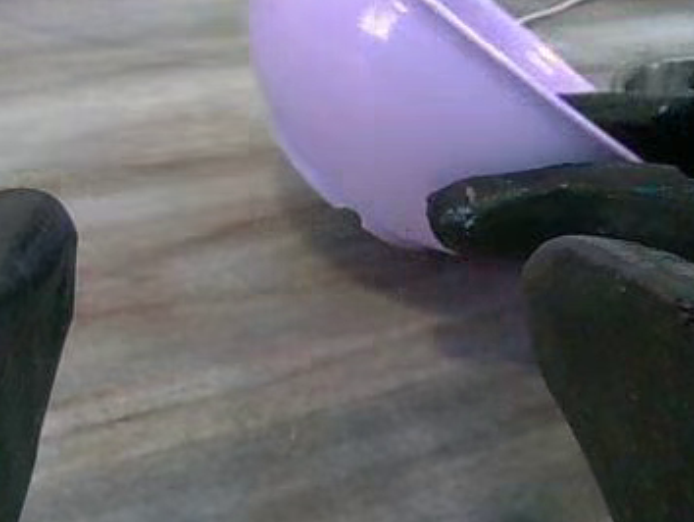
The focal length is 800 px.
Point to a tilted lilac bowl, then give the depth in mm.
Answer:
(396, 83), 173 mm

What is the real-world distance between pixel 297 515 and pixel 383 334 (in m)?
0.063

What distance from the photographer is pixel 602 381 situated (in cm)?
9.2

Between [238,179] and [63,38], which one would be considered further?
[63,38]

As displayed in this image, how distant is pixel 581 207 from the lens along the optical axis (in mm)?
170

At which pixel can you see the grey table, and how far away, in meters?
[114,181], 0.260 meters

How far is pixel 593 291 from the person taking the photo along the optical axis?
0.093 meters

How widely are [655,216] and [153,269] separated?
0.428 feet

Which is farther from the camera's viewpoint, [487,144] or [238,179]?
[238,179]

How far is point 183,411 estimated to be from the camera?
182 mm

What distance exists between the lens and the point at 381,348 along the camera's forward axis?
0.690ft

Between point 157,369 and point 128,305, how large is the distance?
0.027m

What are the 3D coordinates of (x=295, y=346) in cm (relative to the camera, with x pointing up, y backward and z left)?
(-2.2, -20.6, 1.4)

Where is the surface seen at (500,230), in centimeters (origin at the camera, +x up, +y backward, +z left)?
(0.7, -17.3, -3.2)

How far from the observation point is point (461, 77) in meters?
0.166

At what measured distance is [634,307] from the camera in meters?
0.085

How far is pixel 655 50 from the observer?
17.90 inches

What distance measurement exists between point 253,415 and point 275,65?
0.287 ft

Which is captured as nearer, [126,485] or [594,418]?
[594,418]
